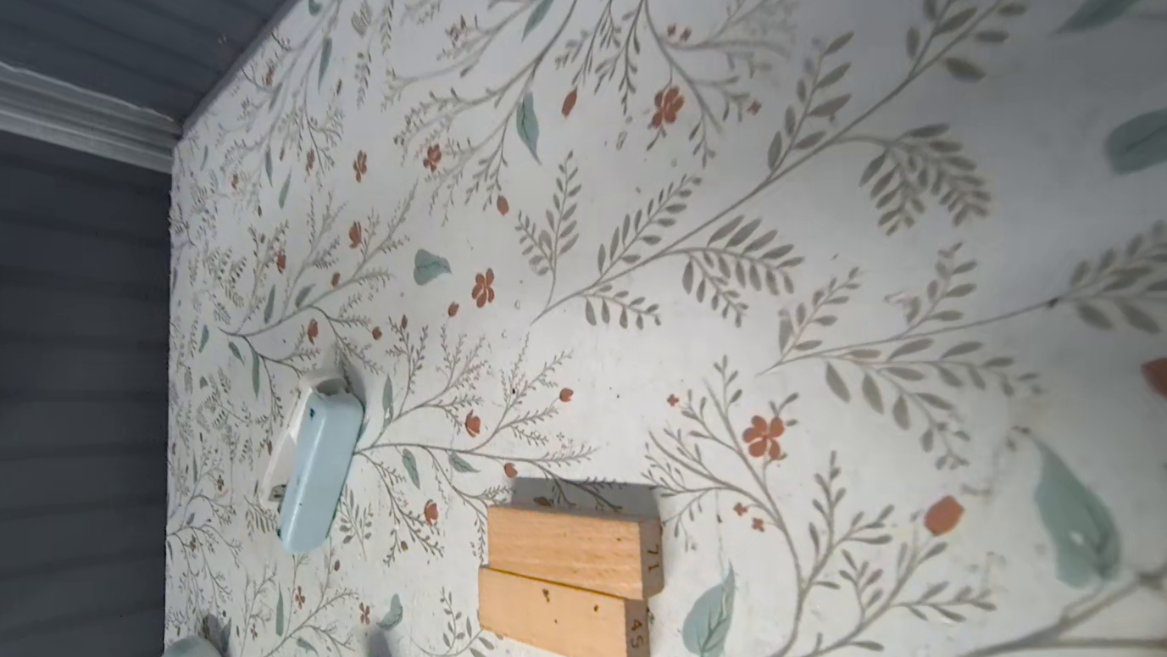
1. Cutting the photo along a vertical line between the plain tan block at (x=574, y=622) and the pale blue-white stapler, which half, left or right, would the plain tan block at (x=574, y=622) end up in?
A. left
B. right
B
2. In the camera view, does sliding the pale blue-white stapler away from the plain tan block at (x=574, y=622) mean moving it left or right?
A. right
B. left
B
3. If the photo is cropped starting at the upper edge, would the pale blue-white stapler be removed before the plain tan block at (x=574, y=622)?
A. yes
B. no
A
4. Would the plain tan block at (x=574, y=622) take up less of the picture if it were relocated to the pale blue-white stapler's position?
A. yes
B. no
A
